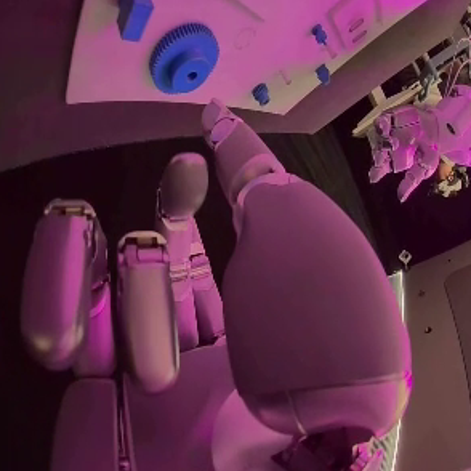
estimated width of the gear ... 5.7 centimeters
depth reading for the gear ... 14.4 centimeters
